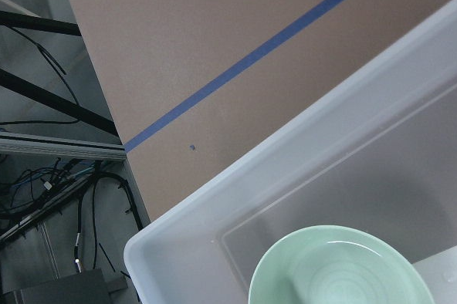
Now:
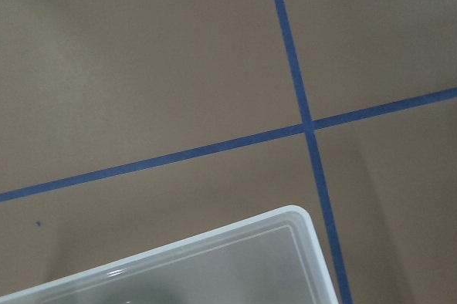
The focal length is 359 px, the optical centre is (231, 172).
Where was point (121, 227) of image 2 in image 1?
[295, 114]
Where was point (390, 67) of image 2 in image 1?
out of view
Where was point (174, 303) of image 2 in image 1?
[405, 190]
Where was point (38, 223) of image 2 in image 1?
[192, 147]
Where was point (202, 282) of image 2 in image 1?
[443, 148]
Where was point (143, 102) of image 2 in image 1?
out of view
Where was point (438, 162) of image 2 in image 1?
out of view
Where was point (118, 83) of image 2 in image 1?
out of view
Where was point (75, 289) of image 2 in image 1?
[258, 209]
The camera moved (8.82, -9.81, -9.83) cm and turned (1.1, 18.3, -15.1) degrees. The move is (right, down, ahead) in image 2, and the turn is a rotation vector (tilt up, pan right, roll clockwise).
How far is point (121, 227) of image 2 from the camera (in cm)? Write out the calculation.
In image 1: (295, 114)
Lens distortion: small
Without the rotation = (295, 114) rotated by (-1.1, -18.3, 15.1) degrees = (193, 125)
Parallax in y = 125 - 227 = -102 px
Pixels from centre = 125 - 172 = -47 px
Depth = (focal length · move down - pixels from centre · move ahead) / parallax = (359 · (-9.81) - (-47) · (-9.83)) / (-102) = (-3521.79 - 462.01) / (-102) = -3983.8 / (-102) = 39.1 cm
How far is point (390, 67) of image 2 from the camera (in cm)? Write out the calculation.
In image 1: out of view, so can't triangulate
Estimated depth ≈ 36.7 cm
